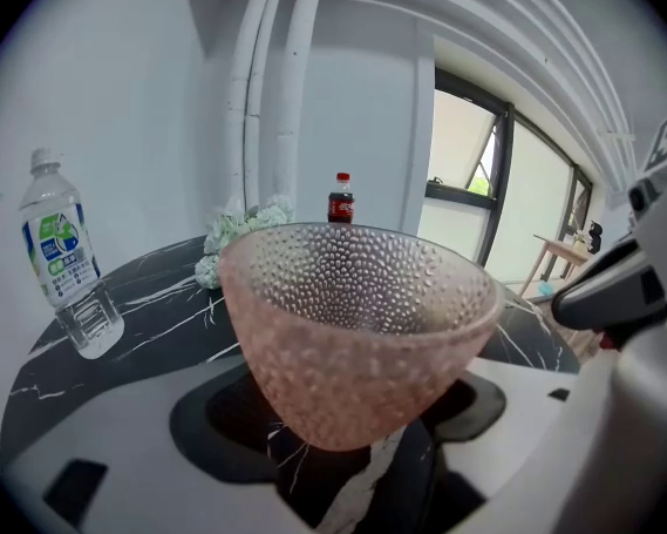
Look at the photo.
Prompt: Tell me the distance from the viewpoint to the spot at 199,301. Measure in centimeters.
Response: 19.2 cm.

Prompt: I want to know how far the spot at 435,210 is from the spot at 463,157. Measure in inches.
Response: 22.5 in.

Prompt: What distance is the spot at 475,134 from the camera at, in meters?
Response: 0.989 m.

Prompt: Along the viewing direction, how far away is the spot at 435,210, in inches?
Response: 45.6 in.

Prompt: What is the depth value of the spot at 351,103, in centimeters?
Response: 60.0 cm.

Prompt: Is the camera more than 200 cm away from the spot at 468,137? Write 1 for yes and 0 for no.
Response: 0

